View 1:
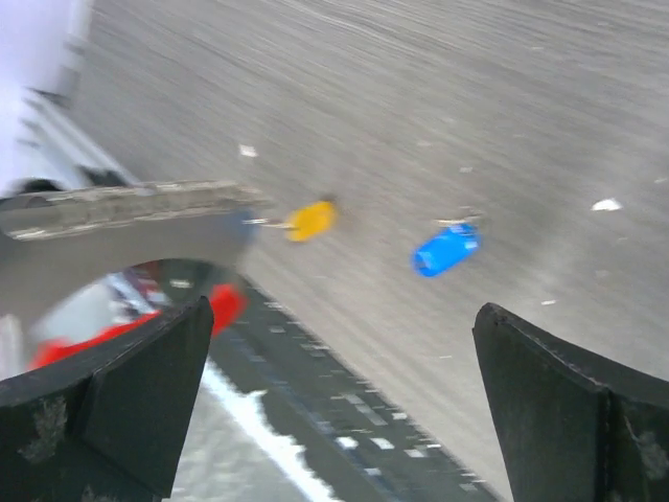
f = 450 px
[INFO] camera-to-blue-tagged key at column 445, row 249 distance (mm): 290
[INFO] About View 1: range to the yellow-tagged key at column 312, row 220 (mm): 337
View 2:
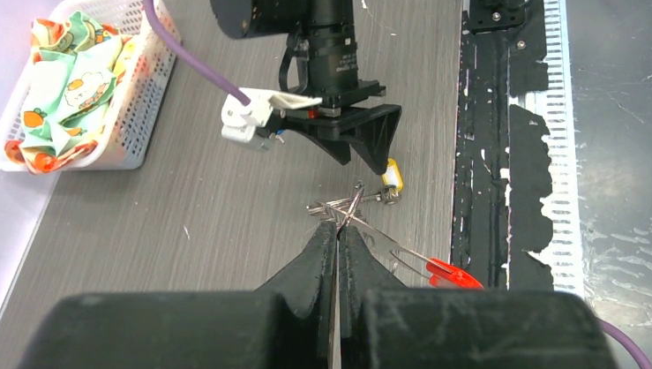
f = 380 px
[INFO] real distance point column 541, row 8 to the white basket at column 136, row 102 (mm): 607
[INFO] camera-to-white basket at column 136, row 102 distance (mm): 615
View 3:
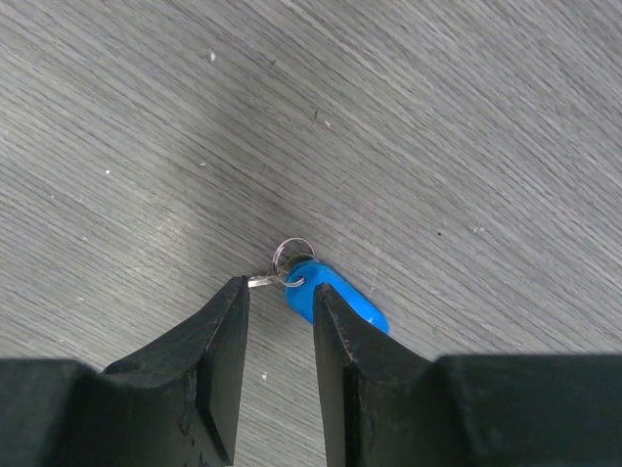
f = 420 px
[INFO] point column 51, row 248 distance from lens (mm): 146
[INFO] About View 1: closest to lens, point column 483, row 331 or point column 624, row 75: point column 483, row 331
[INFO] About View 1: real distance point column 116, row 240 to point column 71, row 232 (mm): 23
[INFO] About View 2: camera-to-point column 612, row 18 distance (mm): 445
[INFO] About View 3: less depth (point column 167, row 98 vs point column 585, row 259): point column 167, row 98
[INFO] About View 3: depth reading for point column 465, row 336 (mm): 182
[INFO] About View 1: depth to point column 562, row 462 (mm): 87
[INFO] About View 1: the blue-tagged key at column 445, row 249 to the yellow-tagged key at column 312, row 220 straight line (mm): 103
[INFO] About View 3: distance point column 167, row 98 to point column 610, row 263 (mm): 189
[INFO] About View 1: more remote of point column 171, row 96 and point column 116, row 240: point column 171, row 96
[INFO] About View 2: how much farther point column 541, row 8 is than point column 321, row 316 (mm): 416
